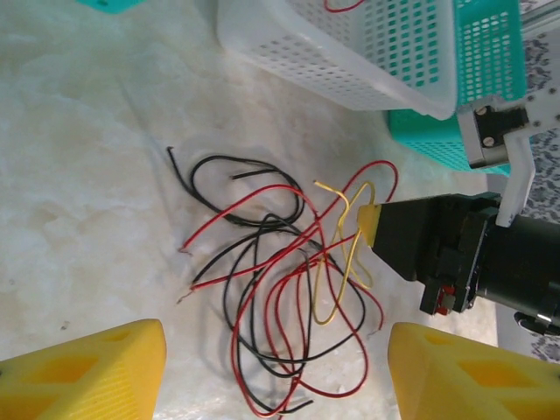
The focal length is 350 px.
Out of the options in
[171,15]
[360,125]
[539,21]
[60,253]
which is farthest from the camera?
[539,21]

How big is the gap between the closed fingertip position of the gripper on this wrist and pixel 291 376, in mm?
241

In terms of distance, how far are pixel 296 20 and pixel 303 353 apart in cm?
27.4

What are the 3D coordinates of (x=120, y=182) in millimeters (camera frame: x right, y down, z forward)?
(-105, -21, 234)

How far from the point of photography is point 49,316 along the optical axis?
200 mm

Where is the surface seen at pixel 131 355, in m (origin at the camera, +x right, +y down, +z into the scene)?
(-0.031, 0.031, 0.074)

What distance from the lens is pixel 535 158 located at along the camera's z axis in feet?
2.252

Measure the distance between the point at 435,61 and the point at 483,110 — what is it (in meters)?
0.202

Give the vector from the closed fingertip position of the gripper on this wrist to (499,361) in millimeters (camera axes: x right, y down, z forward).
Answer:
(46, -3, -23)

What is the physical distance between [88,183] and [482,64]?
635 mm

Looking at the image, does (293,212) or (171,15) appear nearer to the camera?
(171,15)

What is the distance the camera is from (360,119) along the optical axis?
423mm

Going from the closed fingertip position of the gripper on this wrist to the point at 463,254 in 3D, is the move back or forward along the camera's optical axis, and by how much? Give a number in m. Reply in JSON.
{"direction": "forward", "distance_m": 0.095}

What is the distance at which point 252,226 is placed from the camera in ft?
0.977

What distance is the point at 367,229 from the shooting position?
25.6 centimetres

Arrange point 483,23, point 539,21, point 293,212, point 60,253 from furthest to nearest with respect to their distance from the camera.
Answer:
point 539,21 → point 483,23 → point 293,212 → point 60,253

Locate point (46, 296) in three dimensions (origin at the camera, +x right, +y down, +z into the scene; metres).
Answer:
(-0.134, 0.049, 0.201)

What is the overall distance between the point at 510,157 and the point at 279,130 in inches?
7.78

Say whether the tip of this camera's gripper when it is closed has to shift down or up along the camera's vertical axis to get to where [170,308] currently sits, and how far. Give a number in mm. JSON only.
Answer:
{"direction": "down", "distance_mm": 35}

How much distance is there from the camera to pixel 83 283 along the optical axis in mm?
213

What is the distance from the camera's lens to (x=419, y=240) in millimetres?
225

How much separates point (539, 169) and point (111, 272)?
79.2 cm

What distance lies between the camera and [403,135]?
44.3 centimetres

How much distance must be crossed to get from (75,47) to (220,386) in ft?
0.863

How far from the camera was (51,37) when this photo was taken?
214 millimetres

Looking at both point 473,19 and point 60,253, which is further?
point 473,19

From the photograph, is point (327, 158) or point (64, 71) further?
point (327, 158)
